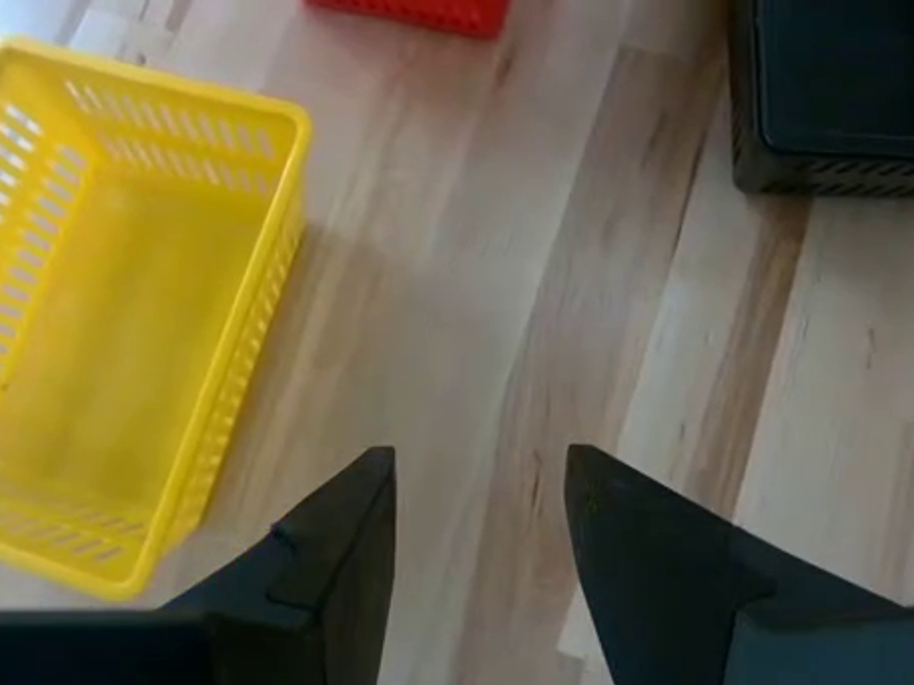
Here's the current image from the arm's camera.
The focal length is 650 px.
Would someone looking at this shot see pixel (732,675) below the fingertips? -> yes
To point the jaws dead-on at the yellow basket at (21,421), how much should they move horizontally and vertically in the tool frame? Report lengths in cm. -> left 16.8cm / down 4.9cm
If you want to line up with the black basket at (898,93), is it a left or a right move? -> right
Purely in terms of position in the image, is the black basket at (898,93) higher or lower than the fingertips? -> higher
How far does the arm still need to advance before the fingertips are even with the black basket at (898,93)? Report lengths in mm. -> 182mm
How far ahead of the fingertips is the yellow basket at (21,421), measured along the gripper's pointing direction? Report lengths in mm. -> 128mm
